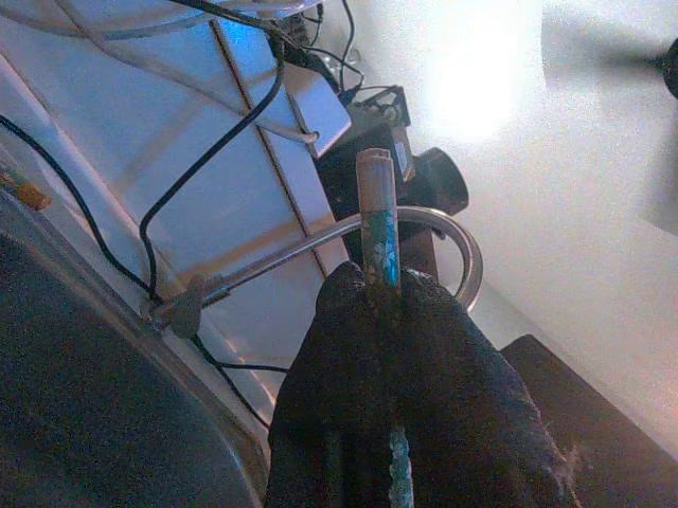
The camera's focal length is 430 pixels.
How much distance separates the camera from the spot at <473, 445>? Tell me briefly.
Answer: 5.8 cm, roughly.
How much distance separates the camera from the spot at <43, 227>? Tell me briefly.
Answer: 34.0 cm, roughly.
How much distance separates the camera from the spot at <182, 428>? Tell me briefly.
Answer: 49.1 cm, roughly.
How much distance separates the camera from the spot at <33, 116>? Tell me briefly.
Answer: 35.5 cm, roughly.
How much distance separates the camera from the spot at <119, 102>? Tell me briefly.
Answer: 37.8 cm, roughly.
